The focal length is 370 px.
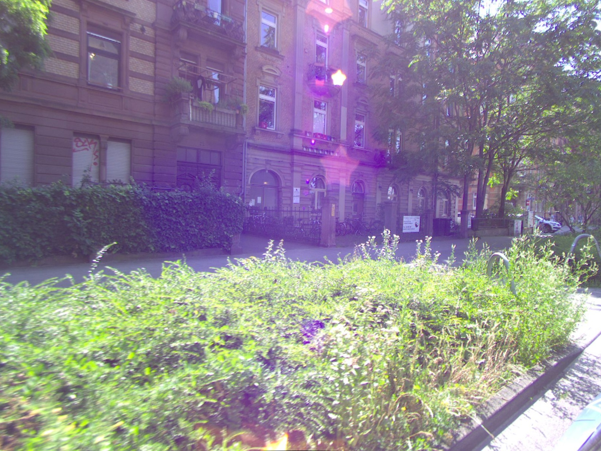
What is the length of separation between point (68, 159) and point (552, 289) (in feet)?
48.4

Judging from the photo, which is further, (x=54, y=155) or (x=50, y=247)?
(x=54, y=155)

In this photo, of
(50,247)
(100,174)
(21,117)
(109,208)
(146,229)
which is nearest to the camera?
(50,247)

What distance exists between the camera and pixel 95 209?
324 inches

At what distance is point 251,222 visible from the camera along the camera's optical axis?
17.0 metres

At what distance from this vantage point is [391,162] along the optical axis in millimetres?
23984

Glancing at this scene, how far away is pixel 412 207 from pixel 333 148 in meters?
9.05

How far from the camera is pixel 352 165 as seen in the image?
22.9 metres

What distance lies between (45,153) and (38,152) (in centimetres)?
19

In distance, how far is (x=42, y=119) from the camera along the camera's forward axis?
12528 millimetres

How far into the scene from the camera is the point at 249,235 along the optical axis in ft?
55.1

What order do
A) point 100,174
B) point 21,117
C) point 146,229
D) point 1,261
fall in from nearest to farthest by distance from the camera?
point 1,261 → point 146,229 → point 21,117 → point 100,174

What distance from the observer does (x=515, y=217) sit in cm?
2442

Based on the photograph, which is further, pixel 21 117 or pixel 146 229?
pixel 21 117

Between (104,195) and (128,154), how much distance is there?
7.02 m

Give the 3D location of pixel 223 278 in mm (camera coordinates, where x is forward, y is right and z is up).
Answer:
(7215, -1490, -988)

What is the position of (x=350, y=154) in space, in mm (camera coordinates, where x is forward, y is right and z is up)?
(22822, 3062, 4204)

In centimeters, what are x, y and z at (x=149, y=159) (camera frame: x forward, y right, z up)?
(1492, -604, 252)

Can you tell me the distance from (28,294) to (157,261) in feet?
11.0

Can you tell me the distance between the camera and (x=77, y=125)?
43.3ft

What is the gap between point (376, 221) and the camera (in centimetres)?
2004

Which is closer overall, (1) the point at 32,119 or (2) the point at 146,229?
(2) the point at 146,229

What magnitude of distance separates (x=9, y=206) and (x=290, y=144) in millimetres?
13918
